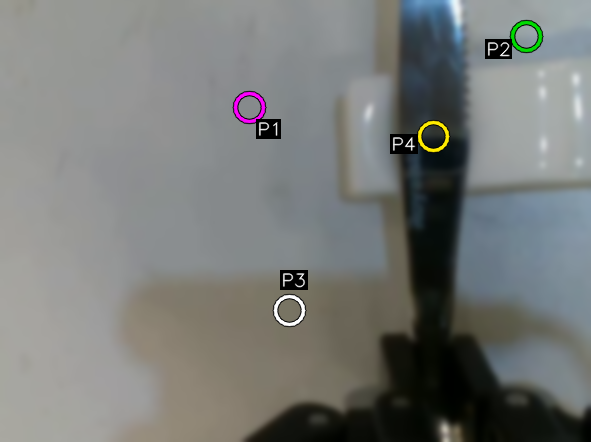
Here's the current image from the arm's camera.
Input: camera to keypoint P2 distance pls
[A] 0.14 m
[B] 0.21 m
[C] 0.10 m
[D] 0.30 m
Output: B
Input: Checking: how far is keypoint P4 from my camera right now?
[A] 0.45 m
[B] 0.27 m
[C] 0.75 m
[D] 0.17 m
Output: D
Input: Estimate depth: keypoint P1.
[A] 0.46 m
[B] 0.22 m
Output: B
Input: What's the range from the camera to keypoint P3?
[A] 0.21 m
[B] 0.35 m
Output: A
